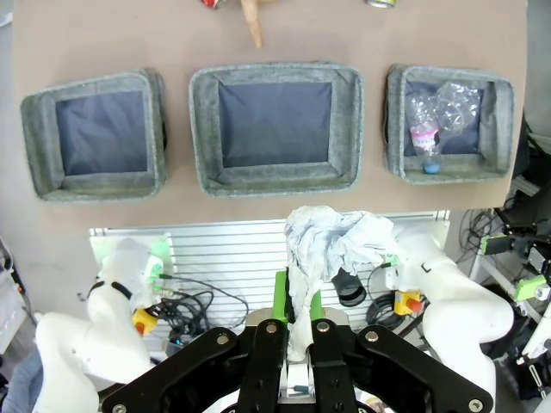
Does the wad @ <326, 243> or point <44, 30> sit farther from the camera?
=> Point <44, 30>.
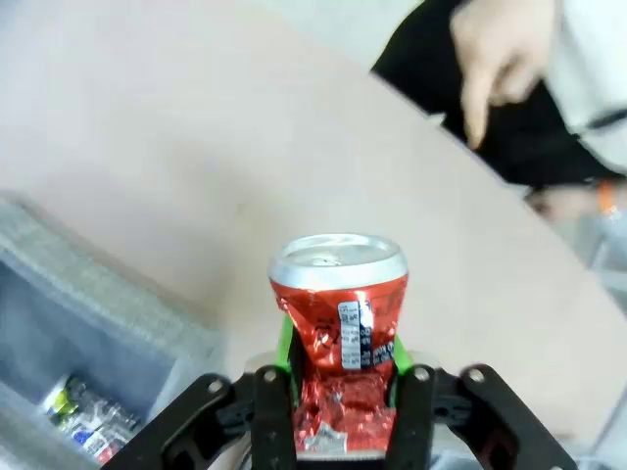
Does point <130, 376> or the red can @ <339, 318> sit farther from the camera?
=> Point <130, 376>.
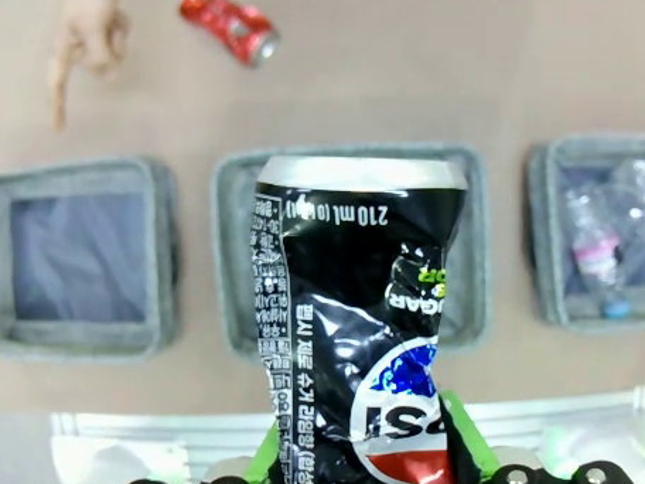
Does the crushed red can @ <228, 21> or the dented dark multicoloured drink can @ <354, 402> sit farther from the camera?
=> The crushed red can.
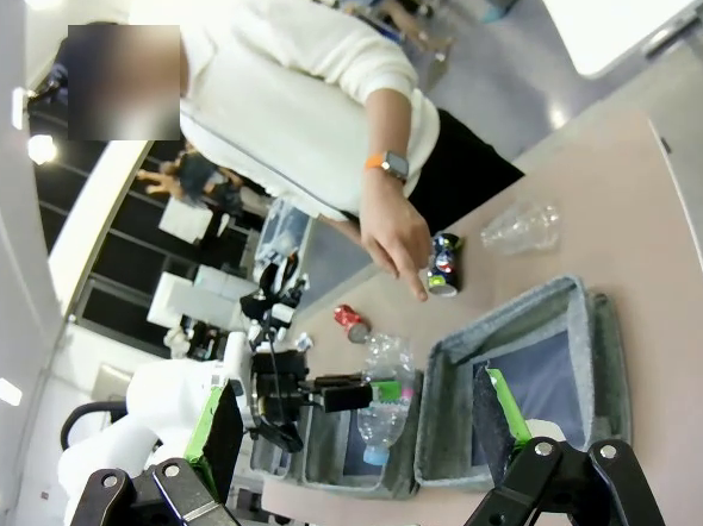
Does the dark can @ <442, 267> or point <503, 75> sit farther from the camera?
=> Point <503, 75>.
